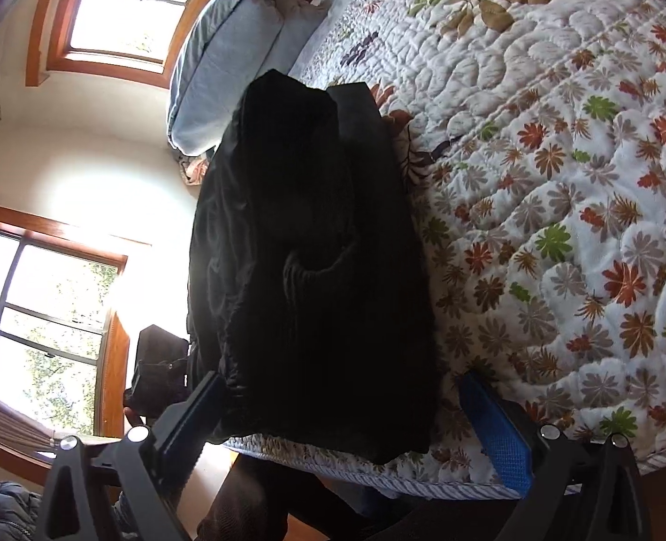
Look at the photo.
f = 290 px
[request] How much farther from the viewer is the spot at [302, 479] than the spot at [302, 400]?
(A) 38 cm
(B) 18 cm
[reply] (A) 38 cm
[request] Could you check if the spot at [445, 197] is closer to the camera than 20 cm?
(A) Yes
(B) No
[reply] (A) Yes
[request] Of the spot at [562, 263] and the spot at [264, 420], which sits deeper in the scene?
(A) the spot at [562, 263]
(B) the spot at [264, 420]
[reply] (B) the spot at [264, 420]
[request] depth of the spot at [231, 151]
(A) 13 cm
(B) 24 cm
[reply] (A) 13 cm
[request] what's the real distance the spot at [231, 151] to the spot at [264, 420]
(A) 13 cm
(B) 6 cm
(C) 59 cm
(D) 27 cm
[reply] (A) 13 cm
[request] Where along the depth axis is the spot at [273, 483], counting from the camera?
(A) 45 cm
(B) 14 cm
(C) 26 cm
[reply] (A) 45 cm
